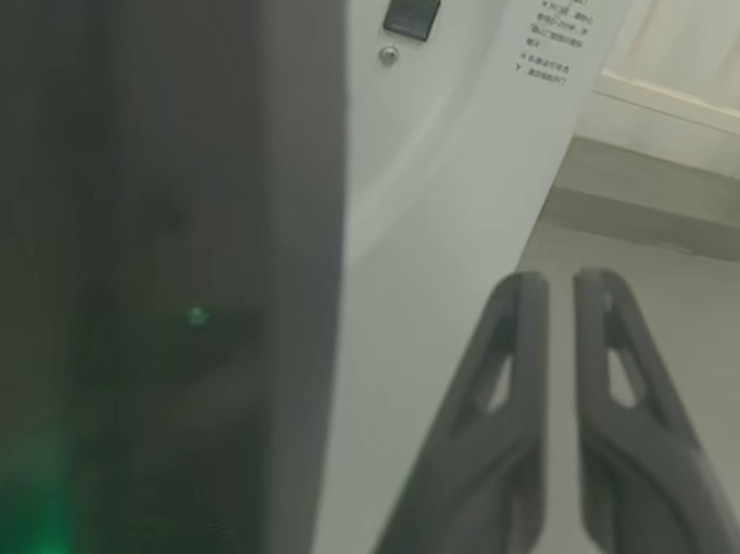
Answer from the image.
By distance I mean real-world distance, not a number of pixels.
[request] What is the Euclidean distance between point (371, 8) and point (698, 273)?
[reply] 117.0 cm
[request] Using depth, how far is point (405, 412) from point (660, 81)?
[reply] 116.2 cm
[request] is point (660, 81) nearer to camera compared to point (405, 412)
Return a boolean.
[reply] false
